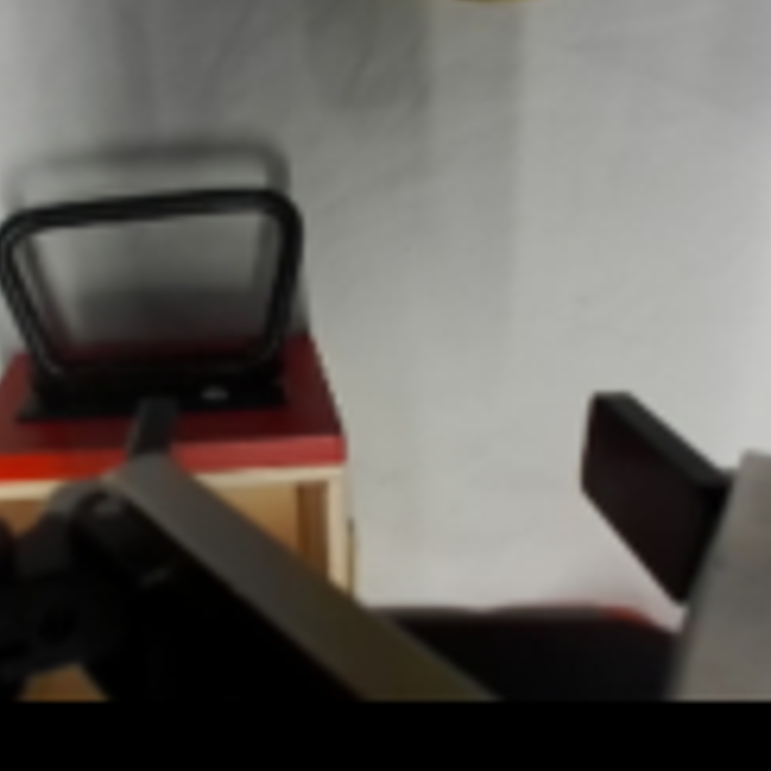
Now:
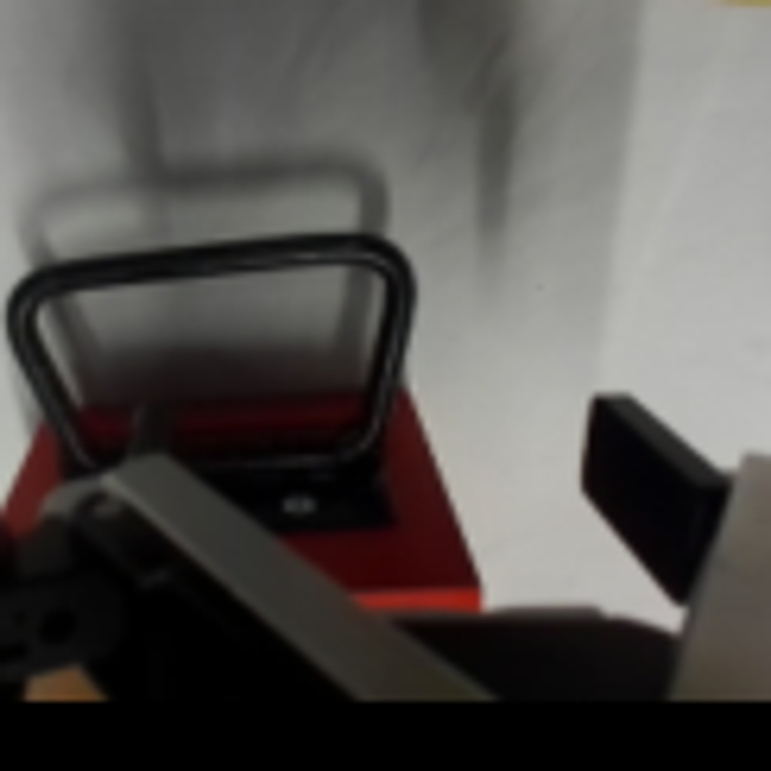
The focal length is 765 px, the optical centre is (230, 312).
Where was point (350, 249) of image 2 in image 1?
[259, 201]
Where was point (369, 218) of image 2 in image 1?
[274, 180]
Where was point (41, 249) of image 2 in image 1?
[19, 206]
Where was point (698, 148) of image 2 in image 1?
[516, 137]
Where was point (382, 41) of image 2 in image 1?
[280, 49]
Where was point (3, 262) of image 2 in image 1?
out of view
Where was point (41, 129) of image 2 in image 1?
[23, 109]
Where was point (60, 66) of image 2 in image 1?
[40, 61]
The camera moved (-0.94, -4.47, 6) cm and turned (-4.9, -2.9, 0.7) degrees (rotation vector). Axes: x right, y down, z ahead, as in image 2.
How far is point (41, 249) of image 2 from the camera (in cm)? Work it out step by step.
Same point in image 1: (19, 206)
Lens distortion: small
With the camera's turn undone = (19, 206) rotated by (4.9, 2.9, -0.7) degrees = (56, 143)
Disparity in y = 143 − 249 = -106 px
Pixels from centre = 143 − 312 = -169 px
Depth = (focal length × move down − pixels from centre × move ahead) ÷ disparity = (765 × (-4.47) − (-169) × 6) ÷ (-106) = (-3419.55 − (-1014)) ÷ (-106) = -2405.55 ÷ (-106) = 22.7 cm
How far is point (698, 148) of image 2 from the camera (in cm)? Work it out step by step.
Same point in image 1: (516, 137)
Lens distortion: small
With the camera's turn undone = (516, 137) rotated by (4.9, 2.9, -0.7) degrees = (566, 58)
Disparity in x = 566 − 698 = -132 px
Pixels from centre = 566 − 230 = 336 px
Depth = (focal length × move right − pixels from centre × move ahead) ÷ disparity = (765 × (-0.94) − 336 × 6) ÷ (-132) = (-719.1 − 2016) ÷ (-132) = -2735.1 ÷ (-132) = 20.7 cm
